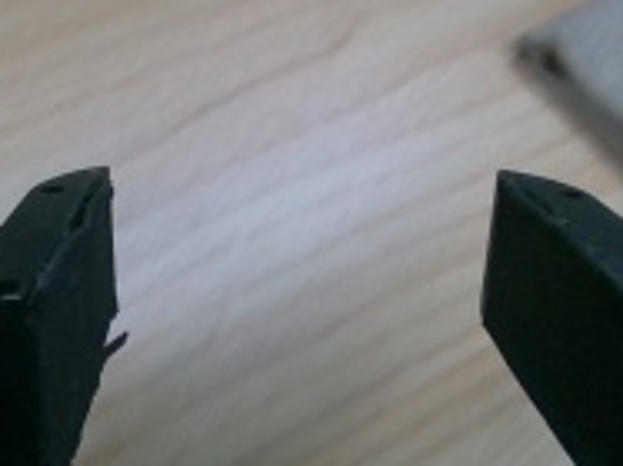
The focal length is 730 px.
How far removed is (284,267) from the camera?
0.135 meters

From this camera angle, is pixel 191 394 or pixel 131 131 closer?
pixel 191 394

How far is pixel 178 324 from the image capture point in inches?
4.96

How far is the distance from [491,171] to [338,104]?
0.115ft

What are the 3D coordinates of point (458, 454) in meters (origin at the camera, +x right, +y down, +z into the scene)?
(0.024, 0.037, 0.127)

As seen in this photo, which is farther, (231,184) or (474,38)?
(474,38)

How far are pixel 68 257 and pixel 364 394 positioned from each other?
0.068 meters

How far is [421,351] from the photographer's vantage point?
0.134 meters

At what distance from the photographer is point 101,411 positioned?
0.117m

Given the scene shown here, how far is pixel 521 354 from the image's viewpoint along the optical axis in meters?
0.086

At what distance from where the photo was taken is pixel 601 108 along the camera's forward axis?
171 millimetres

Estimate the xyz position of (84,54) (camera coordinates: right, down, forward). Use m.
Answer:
(-0.048, -0.038, 0.147)

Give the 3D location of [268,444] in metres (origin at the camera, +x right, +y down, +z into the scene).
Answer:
(-0.007, 0.035, 0.121)

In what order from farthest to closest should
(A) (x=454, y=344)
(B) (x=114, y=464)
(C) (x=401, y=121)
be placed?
(C) (x=401, y=121) → (A) (x=454, y=344) → (B) (x=114, y=464)

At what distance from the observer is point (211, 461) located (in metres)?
0.117

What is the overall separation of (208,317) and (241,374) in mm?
12

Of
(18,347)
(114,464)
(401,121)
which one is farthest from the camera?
(401,121)

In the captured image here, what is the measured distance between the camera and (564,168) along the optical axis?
161 mm

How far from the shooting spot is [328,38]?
6.44 inches

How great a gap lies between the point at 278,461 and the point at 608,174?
0.311 ft

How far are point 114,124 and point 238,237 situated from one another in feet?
0.113

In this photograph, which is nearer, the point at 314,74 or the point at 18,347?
the point at 18,347
